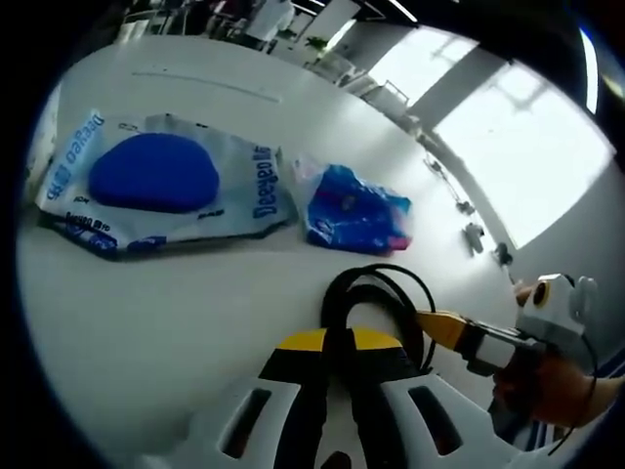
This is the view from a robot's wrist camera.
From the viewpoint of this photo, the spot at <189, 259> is 0.100m away.
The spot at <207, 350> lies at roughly 0.081m from the camera.
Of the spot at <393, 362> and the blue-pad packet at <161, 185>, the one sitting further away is the blue-pad packet at <161, 185>.
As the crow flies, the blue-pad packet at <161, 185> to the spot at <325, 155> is 0.209m.
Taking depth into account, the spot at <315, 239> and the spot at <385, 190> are 0.146m apart.
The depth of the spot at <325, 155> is 0.262m.
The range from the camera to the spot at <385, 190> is 0.264m.
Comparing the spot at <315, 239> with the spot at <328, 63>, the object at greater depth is the spot at <328, 63>.
